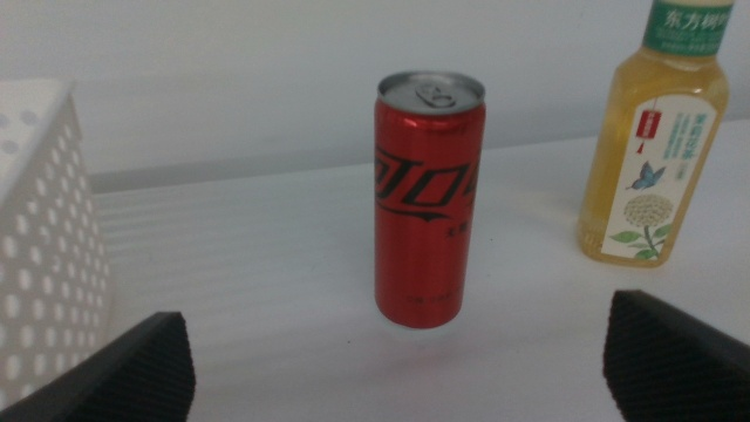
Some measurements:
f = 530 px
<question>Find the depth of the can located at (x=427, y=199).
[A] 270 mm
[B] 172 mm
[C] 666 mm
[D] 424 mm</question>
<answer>A</answer>
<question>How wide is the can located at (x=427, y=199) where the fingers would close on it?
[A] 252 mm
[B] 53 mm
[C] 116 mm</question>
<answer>B</answer>
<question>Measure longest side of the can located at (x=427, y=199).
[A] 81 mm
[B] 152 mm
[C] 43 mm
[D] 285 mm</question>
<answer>B</answer>
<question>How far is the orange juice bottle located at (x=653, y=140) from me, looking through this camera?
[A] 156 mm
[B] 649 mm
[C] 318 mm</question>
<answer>C</answer>
